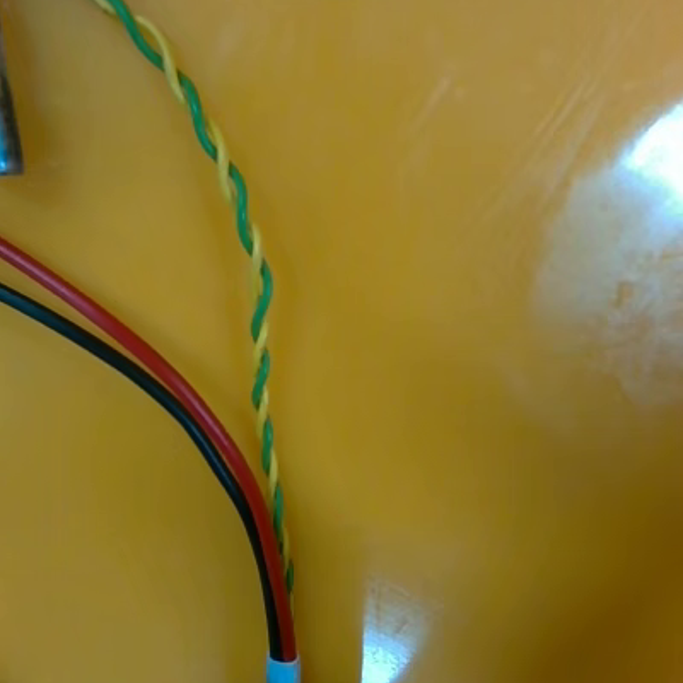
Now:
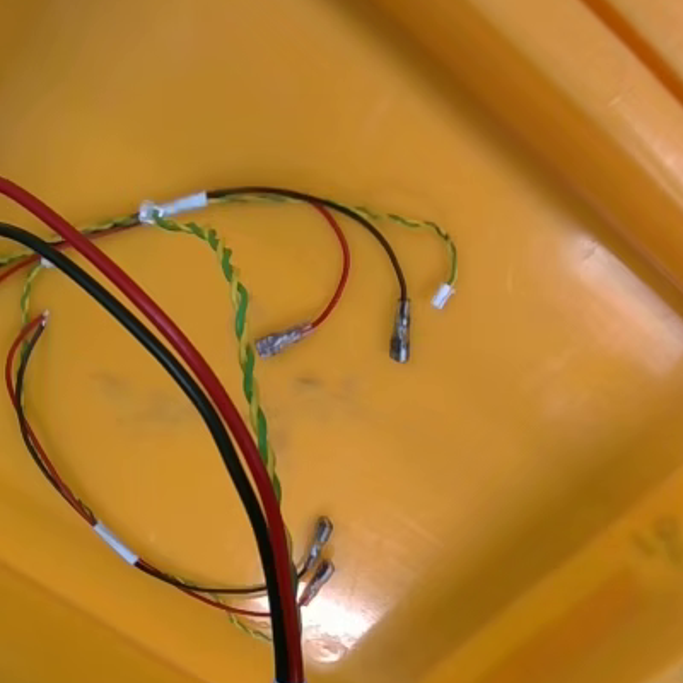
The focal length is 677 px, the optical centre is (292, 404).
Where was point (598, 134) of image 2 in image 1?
out of view
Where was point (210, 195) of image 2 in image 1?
out of view
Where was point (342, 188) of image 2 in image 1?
out of view
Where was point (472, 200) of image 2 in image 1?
out of view
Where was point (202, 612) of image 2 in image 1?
out of view
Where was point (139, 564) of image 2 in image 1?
out of view
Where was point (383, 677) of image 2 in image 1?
out of view
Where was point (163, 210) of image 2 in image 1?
out of view
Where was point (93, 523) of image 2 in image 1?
out of view
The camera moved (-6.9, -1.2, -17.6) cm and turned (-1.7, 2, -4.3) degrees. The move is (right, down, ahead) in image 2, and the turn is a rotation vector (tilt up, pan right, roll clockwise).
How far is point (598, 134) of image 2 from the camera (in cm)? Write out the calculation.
Same point in image 1: out of view, so can't triangulate
Depth ≈ 15.7 cm
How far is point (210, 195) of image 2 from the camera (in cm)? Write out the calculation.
Same point in image 1: out of view, so can't triangulate
Depth ≈ 22.3 cm
